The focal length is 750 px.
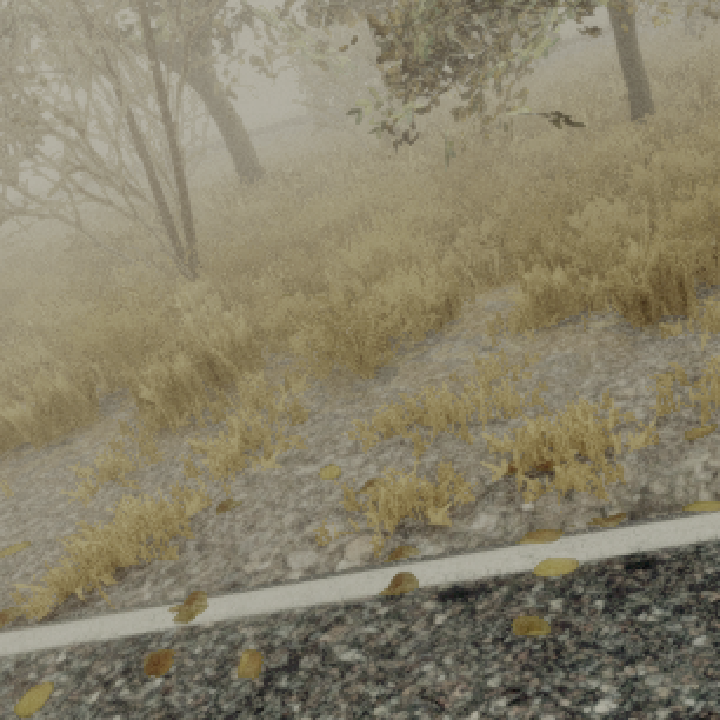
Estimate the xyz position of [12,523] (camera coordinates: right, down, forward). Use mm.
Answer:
(-1953, 950, 4416)

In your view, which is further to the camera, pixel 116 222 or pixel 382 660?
pixel 116 222

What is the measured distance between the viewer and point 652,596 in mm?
2090

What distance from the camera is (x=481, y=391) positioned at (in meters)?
4.02

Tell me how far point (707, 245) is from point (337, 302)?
2.25 metres

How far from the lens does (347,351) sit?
15.5 feet

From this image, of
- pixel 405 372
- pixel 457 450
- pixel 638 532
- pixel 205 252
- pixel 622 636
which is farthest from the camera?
pixel 205 252

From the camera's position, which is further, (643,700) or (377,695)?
(377,695)

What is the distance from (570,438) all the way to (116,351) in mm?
3571

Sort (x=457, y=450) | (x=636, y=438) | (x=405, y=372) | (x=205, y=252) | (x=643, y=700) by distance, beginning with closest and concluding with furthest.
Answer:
(x=643, y=700), (x=636, y=438), (x=457, y=450), (x=405, y=372), (x=205, y=252)

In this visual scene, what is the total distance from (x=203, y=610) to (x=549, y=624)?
1.29 meters

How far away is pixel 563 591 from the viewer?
2.23 metres

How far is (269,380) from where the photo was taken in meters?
5.39

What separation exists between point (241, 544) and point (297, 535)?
0.90ft

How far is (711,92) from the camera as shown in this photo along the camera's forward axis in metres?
9.11

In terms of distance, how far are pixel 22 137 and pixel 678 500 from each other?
8.08 m

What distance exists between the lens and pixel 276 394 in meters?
5.08

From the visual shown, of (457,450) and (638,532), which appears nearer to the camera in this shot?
(638,532)

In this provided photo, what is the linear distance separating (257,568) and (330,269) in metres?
4.10

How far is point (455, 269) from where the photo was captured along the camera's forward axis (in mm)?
6514

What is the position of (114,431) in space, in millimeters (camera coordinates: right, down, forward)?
(-1671, 519, 5341)

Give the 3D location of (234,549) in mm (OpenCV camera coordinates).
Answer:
(-551, 859, 3374)

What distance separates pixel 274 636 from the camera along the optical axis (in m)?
2.48
